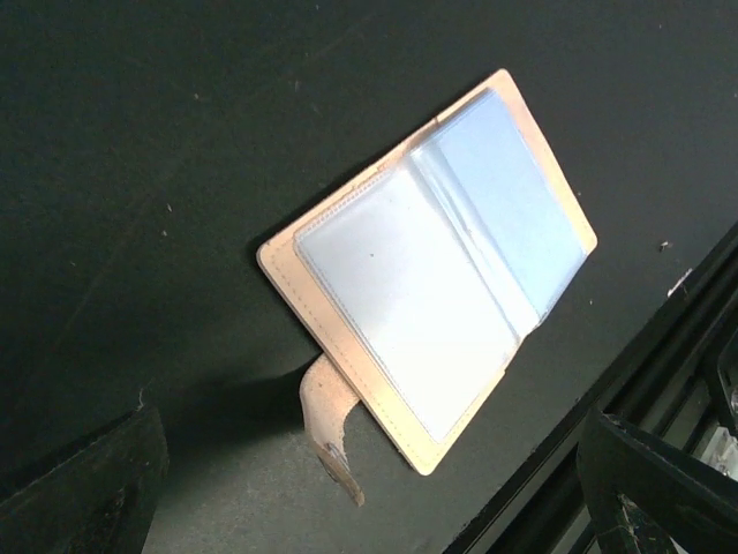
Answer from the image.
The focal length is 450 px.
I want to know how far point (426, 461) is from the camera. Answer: 6.6 in.
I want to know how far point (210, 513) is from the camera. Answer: 5.1 in.
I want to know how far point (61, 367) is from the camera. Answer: 4.5 in.
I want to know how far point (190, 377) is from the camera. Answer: 5.2 in.
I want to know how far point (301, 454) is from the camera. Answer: 5.8 in.
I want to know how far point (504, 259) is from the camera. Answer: 7.8 in.
